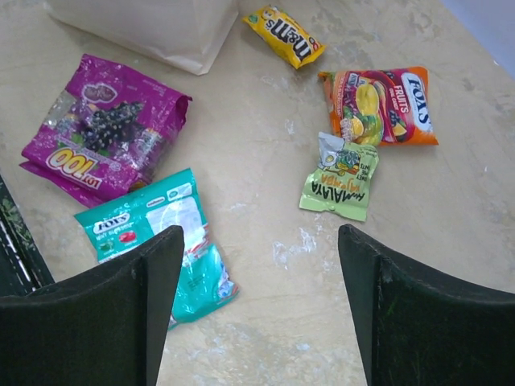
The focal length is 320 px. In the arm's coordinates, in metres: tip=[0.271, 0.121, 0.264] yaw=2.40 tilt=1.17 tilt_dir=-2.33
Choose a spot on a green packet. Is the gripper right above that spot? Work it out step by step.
Green packet: pixel (336, 188)
Spot straight below the gripper: (251, 265)
Offset right in the image ≈ 0.110 m
Offset up in the image ≈ 0.096 m
Image right, in the arm's axes = (cos(yaw), sin(yaw)) = (cos(2.40), sin(2.40)) = (-0.737, 0.675)
Image up, in the arm's axes = (-sin(yaw), cos(yaw)) = (-0.675, -0.737)
Move = offset right × image right + offset up × image up = 0.110 × (-0.737, 0.675) + 0.096 × (-0.675, -0.737) = (-0.146, 0.003) m
Target = tip + move = (0.271, 0.121) + (-0.146, 0.003) = (0.125, 0.124) m
Distance to move = √((-0.146)² + 0.003²) = 0.146 m
Lined up (within 0.02 m)? 0.146 ≥ 0.02, so no
